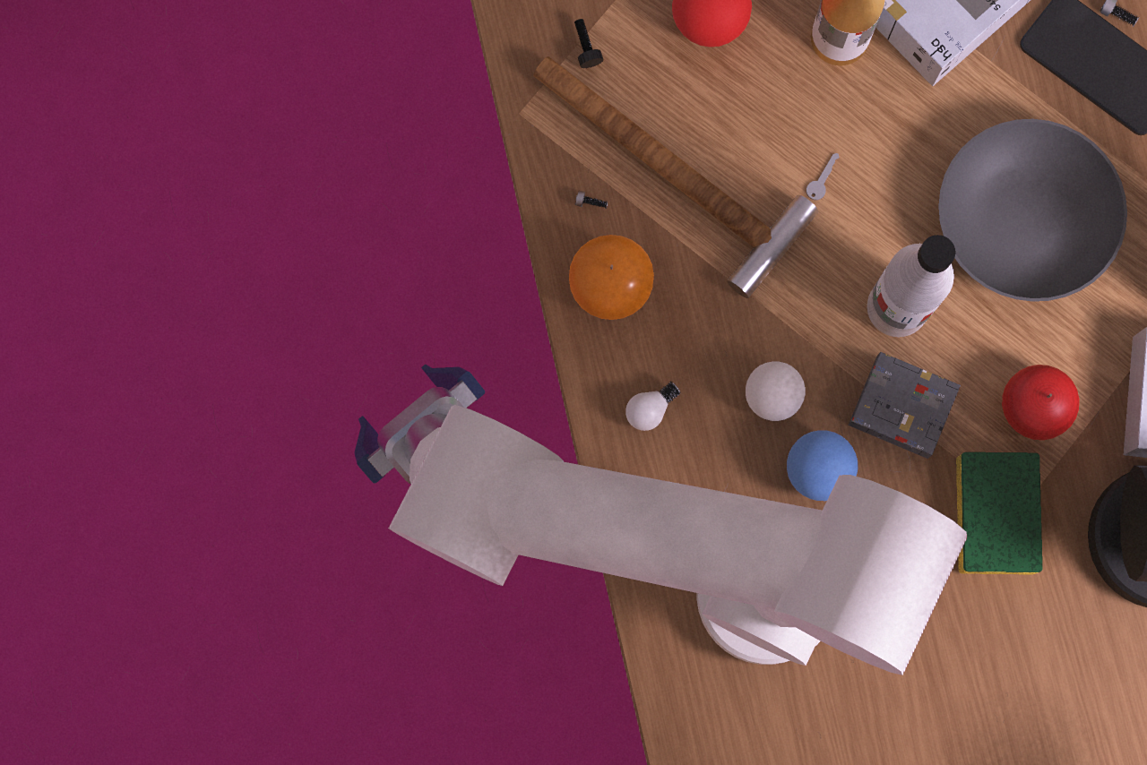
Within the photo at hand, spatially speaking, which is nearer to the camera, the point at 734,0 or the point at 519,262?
the point at 734,0

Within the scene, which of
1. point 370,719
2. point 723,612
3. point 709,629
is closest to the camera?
point 723,612

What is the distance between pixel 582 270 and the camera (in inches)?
74.73

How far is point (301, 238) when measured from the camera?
9.201 feet

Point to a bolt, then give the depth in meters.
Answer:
(590, 201), 1.967 meters

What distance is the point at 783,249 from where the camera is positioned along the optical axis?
1.95 m

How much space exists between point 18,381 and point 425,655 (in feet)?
2.23

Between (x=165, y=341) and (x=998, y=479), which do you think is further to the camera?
(x=165, y=341)

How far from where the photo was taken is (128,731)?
2.69m

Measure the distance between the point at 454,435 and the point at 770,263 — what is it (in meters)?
0.51

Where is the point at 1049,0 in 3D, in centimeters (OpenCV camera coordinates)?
(47.6, -38.2, 200.8)

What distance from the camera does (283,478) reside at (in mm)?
2748

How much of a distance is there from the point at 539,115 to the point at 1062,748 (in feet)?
2.59

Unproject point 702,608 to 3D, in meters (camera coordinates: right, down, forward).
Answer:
(0.121, 0.211, 1.876)

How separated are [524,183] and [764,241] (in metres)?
0.24

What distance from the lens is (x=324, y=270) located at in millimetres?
2797

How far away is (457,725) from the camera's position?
269.0 centimetres

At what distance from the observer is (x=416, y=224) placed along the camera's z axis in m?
2.81
